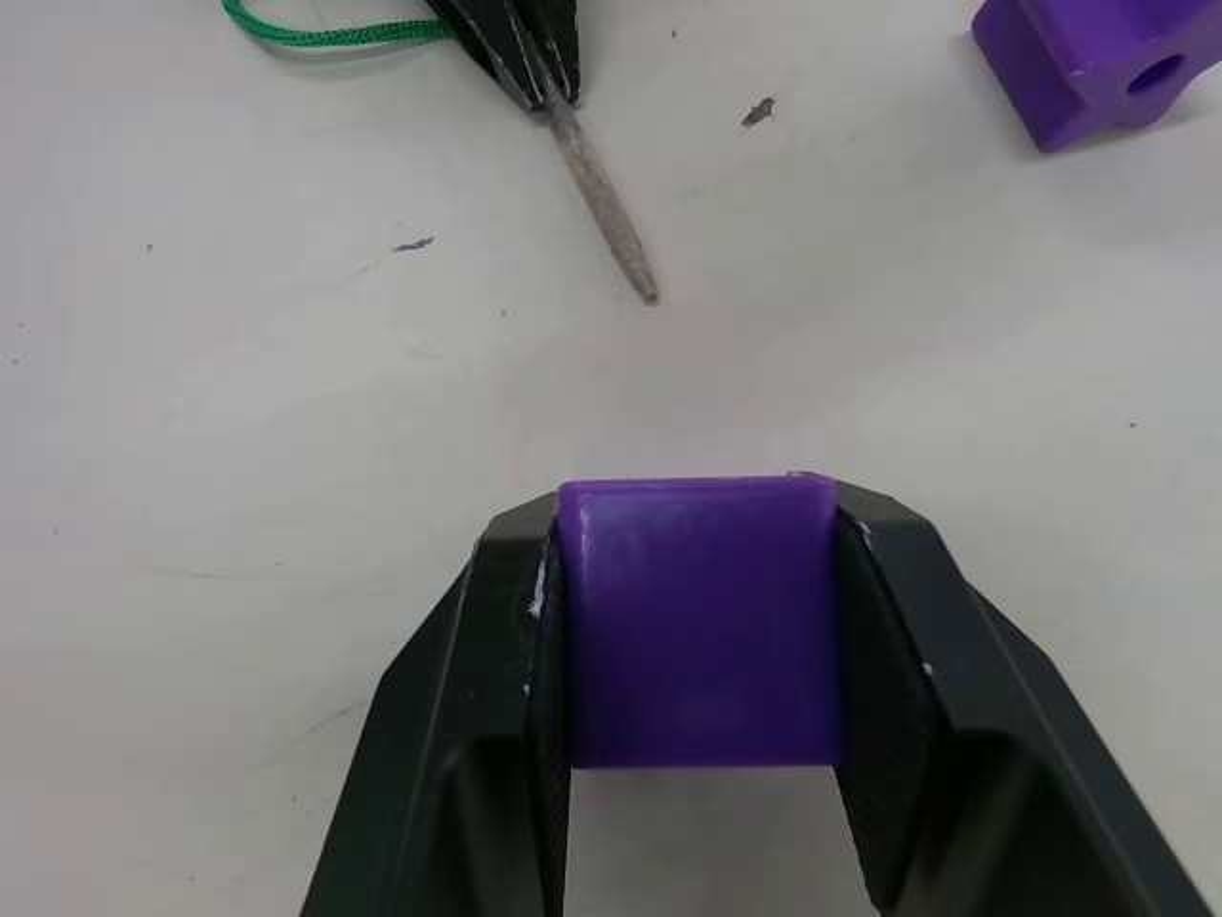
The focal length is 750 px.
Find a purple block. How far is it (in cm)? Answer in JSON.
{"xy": [701, 581], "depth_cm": 7.8}
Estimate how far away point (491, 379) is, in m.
0.111
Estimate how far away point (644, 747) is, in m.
0.075
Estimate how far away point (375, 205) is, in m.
0.121
